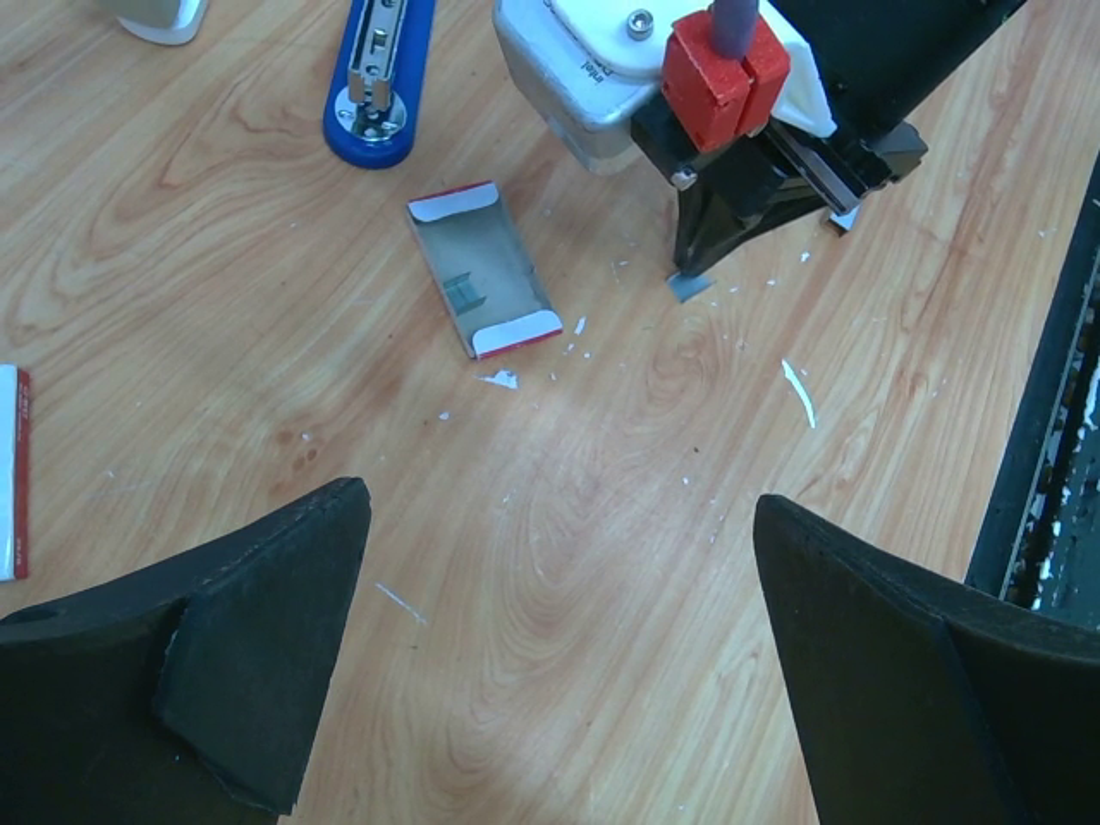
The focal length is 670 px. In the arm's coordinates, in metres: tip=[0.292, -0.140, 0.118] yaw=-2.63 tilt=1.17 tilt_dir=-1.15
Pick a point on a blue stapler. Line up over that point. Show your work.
Blue stapler: at (372, 107)
Where the gripper would land: (491, 548)
Offset right in the picture ≈ -0.062 m
Offset up in the picture ≈ 0.174 m
Picture right, in the arm's axes = (cos(yaw), sin(yaw)) = (cos(-2.63), sin(-2.63)) = (-0.872, -0.490)
Picture up, in the arm's axes = (-sin(yaw), cos(yaw)) = (0.490, -0.872)
Move = offset right × picture right + offset up × picture up = -0.062 × (-0.872, -0.490) + 0.174 × (0.490, -0.872) = (0.139, -0.121) m
Target = tip + move = (0.292, -0.140) + (0.139, -0.121) = (0.431, -0.261) m
Length of the move = √(0.139² + (-0.121)²) = 0.184 m
Lined up already (within 0.02 m)? 0.184 ≥ 0.02, so no
